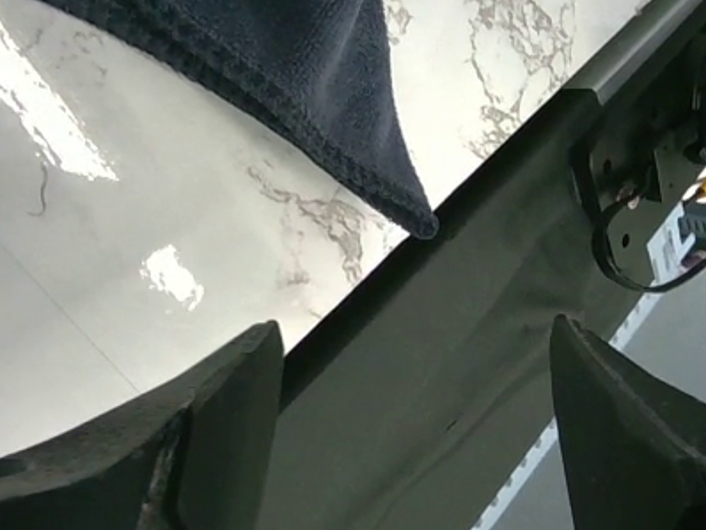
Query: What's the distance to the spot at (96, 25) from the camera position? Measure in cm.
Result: 15.4 cm.
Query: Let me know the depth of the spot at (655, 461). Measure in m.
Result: 0.082 m.
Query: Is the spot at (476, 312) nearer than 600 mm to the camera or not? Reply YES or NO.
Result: YES.
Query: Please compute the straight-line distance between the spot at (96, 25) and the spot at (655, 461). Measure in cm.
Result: 13.9 cm.
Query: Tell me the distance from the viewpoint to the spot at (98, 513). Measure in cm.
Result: 7.0 cm.
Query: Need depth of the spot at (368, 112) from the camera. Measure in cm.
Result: 18.5 cm.
